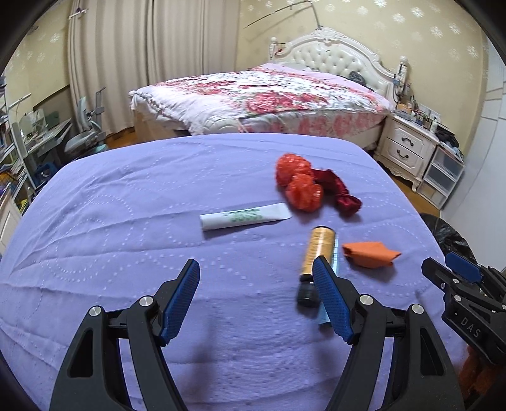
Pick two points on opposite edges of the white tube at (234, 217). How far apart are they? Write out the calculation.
Actual size ≈ 9.5 cm
Edge pixels: (200, 223), (289, 210)
Size in the image = sqrt((289 - 200)^2 + (223 - 210)^2) = 90 px
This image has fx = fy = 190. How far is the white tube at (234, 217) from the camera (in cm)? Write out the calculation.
Depth = focal length * actual size / size in the image = 190 * 9.5 / 90 = 20.1 cm
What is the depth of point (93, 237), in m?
0.171
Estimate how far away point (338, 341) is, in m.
0.115
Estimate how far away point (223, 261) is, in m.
0.166
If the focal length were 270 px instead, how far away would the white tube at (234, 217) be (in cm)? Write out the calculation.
Depth = focal length * actual size / size in the image = 270 * 9.5 / 90 = 28.5 cm
